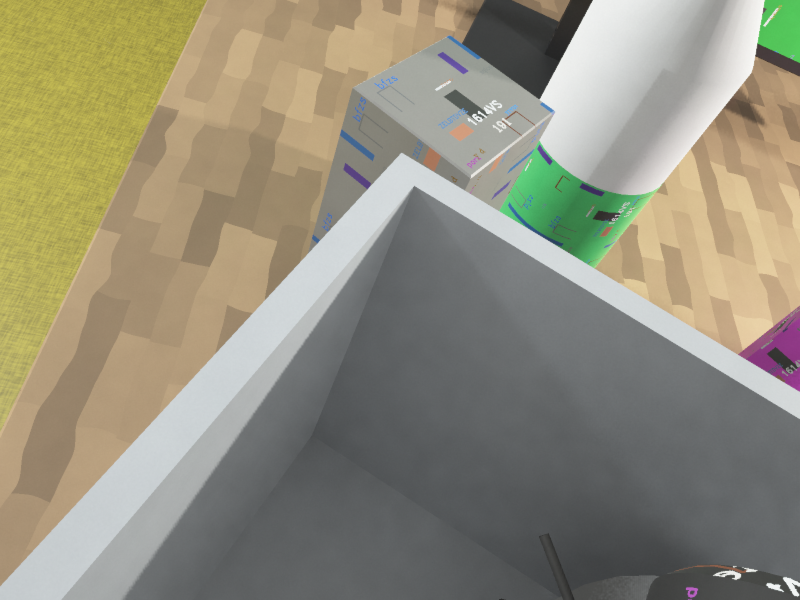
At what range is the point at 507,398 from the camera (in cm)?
31.0

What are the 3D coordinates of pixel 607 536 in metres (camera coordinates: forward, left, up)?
(0.343, -0.102, -0.116)

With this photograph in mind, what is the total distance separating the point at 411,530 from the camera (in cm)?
40.7

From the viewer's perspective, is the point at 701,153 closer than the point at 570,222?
No

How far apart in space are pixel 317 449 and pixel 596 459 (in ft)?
0.580

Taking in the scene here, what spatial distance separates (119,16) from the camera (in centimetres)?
159.5

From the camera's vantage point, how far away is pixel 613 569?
360mm

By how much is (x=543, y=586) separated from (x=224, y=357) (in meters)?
0.294

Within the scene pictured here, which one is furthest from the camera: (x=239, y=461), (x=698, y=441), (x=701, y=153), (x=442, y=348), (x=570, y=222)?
(x=701, y=153)

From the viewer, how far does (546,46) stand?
74.7 cm

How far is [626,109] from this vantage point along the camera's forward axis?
35.3 cm

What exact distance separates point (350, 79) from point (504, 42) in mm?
191

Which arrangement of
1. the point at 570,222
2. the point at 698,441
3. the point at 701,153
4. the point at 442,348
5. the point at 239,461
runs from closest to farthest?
1. the point at 239,461
2. the point at 698,441
3. the point at 442,348
4. the point at 570,222
5. the point at 701,153

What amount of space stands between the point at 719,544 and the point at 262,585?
0.225 m

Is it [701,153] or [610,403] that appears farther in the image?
[701,153]

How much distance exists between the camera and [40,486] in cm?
36.9

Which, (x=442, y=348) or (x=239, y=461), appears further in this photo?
(x=442, y=348)

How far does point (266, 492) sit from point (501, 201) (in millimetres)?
201

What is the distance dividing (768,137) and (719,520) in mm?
626

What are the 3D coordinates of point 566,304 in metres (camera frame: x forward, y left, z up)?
(0.258, -0.061, -0.002)

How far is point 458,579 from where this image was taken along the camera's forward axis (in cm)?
39.8

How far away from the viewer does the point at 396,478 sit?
16.07 inches

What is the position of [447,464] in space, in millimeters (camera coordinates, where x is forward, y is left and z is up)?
(371, -25, -87)
